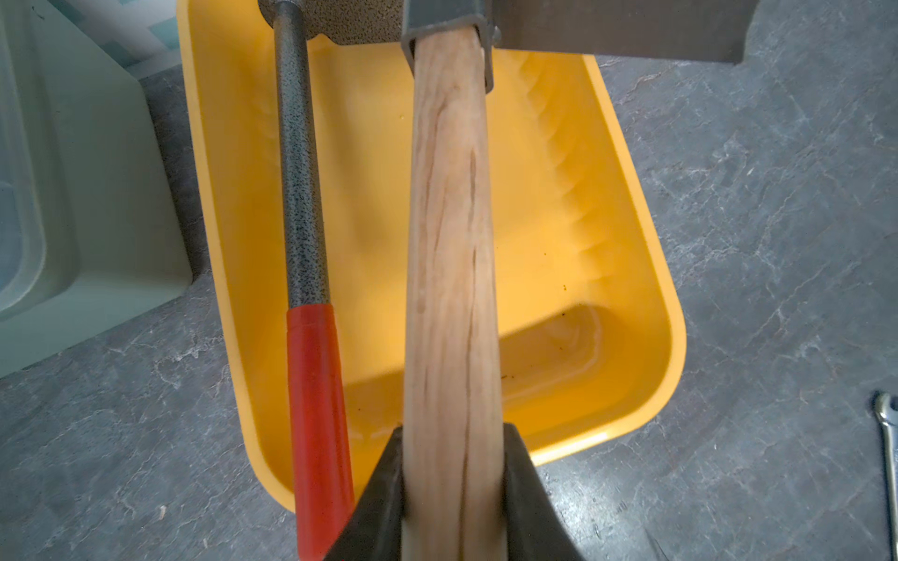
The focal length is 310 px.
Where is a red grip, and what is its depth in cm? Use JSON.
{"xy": [322, 472], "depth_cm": 14.9}
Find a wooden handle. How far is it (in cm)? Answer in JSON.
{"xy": [453, 454], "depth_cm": 7.2}
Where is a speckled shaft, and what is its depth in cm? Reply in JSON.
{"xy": [304, 223], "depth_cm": 18.8}
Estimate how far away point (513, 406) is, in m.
0.231
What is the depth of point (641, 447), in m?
0.234
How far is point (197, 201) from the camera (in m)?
0.262
